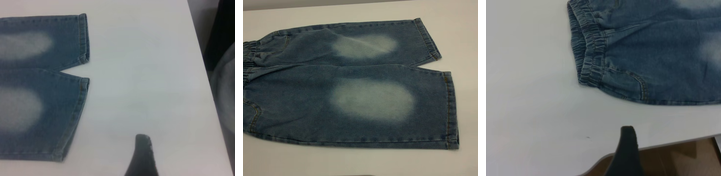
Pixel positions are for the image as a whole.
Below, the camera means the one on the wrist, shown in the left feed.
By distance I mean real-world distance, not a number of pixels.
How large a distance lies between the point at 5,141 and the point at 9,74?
0.553 ft

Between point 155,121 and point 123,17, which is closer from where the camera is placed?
point 155,121

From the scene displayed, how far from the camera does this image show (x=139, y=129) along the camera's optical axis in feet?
1.438

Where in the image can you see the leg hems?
[84,36]

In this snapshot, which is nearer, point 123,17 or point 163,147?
point 163,147

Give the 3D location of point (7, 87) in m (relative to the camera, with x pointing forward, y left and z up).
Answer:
(0.509, 0.244, 0.006)

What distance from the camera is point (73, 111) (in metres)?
0.467

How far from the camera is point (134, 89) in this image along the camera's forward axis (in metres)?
0.492

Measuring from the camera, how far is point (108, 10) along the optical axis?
2.117ft

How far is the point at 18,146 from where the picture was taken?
1.406 ft

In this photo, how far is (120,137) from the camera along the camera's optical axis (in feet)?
1.416

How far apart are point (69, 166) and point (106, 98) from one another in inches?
6.16

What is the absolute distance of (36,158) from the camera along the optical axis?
16.30 inches

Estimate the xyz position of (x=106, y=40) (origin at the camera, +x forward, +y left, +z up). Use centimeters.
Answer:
(58.0, 2.3, 12.9)

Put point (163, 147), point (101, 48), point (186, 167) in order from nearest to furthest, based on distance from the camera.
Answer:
1. point (163, 147)
2. point (186, 167)
3. point (101, 48)

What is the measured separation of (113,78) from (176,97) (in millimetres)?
146

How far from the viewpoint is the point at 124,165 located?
1.324 ft
